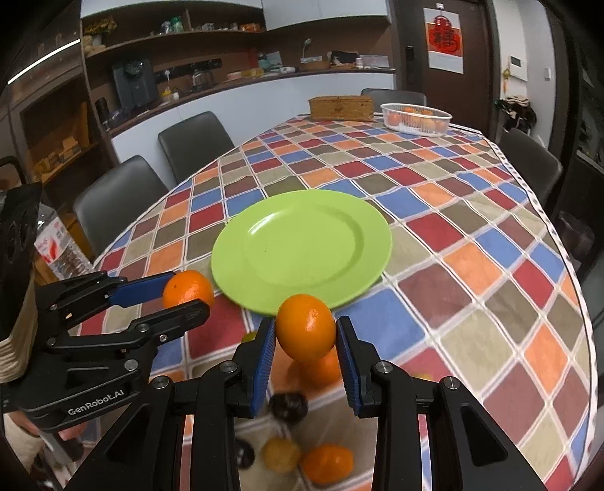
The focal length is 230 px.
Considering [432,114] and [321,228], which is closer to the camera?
[321,228]

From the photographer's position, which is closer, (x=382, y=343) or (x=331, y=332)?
(x=331, y=332)

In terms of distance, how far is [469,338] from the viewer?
0.174 metres

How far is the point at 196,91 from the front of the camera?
117.7cm

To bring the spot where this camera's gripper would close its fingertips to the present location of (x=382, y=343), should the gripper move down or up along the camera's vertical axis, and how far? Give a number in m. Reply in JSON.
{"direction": "down", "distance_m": 0.038}

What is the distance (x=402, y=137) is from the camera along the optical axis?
0.595m

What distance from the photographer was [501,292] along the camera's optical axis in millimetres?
198

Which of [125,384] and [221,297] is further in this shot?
[221,297]

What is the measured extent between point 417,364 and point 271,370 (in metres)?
0.127

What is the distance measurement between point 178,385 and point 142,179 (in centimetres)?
93.7

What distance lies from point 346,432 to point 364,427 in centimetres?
1.4

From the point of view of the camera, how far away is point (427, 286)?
0.225 m

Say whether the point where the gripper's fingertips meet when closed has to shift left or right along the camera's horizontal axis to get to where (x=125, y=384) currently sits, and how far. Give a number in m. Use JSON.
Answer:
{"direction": "left", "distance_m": 0.080}

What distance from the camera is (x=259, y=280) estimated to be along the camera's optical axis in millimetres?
254

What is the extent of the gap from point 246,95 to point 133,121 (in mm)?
830

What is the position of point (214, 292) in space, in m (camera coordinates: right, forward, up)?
(-0.106, 0.257, -0.038)

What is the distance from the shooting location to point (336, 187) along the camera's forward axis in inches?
15.30

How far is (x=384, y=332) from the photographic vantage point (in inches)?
7.81

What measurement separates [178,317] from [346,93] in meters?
2.004

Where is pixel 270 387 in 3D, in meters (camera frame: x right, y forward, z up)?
(-0.030, 0.175, -0.107)

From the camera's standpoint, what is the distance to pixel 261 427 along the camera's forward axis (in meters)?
0.149

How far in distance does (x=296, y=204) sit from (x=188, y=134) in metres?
0.956

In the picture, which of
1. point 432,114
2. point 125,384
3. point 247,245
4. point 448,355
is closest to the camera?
point 125,384

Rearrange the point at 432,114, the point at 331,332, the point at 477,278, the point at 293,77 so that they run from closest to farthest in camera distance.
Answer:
the point at 331,332 → the point at 477,278 → the point at 432,114 → the point at 293,77

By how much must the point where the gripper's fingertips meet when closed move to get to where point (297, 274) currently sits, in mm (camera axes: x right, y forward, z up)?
(-10, 127, 21)

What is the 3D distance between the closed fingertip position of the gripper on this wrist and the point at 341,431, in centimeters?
9.8

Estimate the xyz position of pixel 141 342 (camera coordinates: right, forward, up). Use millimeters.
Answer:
(-81, 89, -40)
